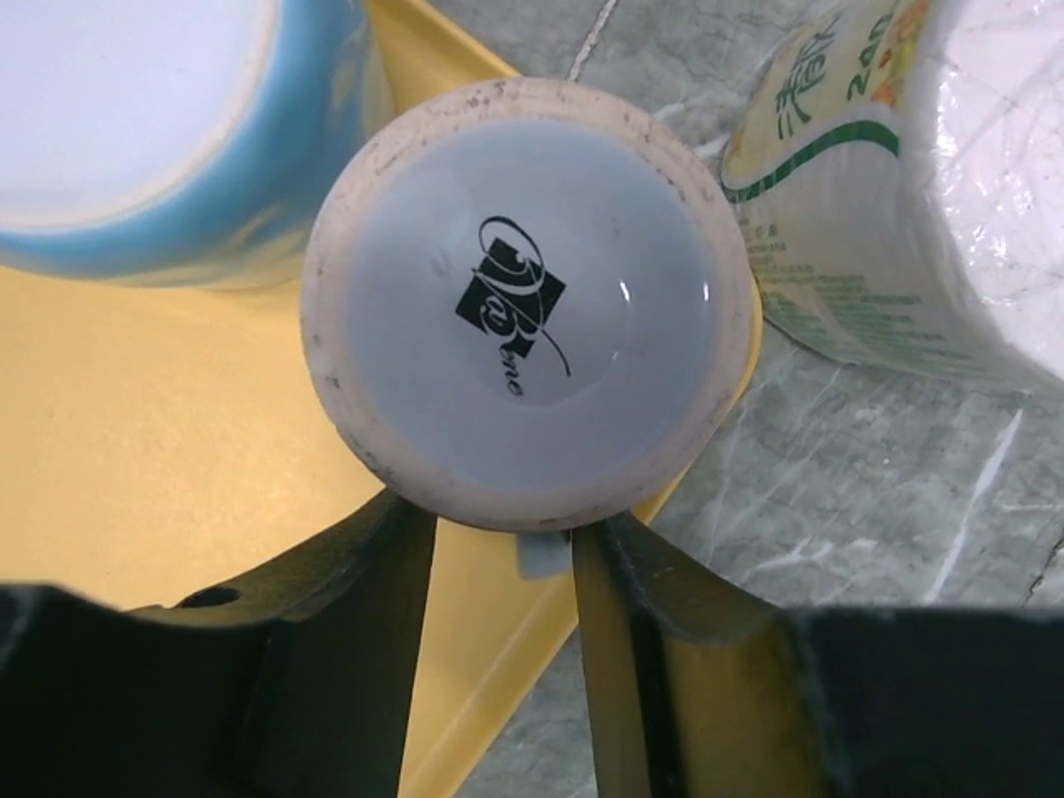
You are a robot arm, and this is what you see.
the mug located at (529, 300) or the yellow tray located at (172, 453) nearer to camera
mug
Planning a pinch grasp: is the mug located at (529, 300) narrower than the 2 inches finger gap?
No.
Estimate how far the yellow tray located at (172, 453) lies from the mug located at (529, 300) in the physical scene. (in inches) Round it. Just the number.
5
